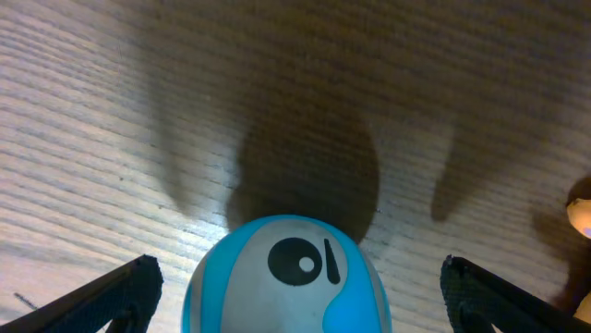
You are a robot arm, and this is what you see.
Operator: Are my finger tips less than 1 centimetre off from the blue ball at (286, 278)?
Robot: no
